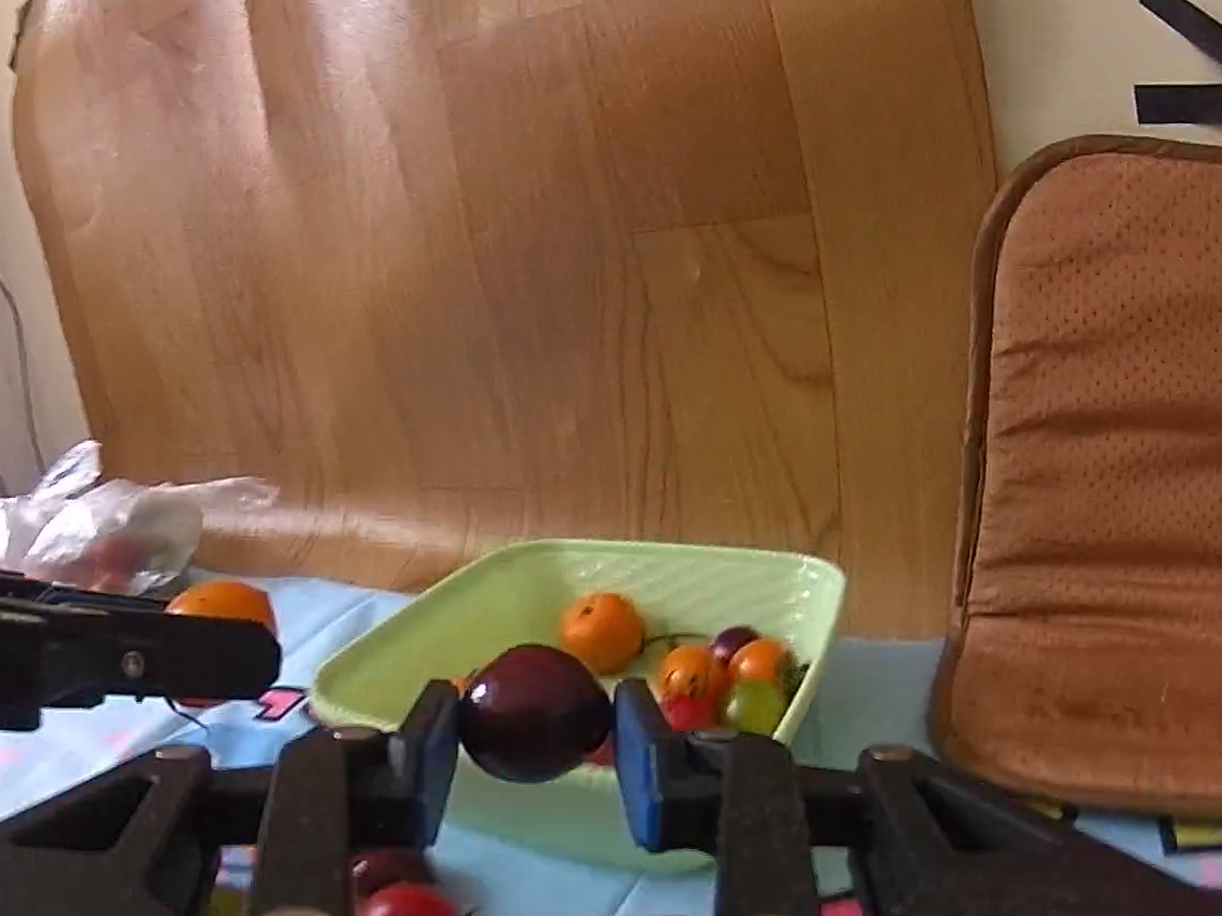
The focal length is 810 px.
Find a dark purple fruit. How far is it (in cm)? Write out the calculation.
Pixel: (536, 710)
Endpoints: (472, 758), (590, 673)
Apparent size = √((590 - 472)² + (758 - 673)²) = 145 px
Real size ≈ 2.6 cm
Distance = focal length · real size / apparent size = 810 · 2.6 / 145 = 14.5 cm
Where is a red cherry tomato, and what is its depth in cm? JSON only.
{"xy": [403, 900], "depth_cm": 20.9}
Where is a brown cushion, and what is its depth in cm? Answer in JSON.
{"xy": [1184, 588], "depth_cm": 28.5}
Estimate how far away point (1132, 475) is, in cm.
29.3
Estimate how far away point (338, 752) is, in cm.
9.3
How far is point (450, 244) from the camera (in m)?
0.43
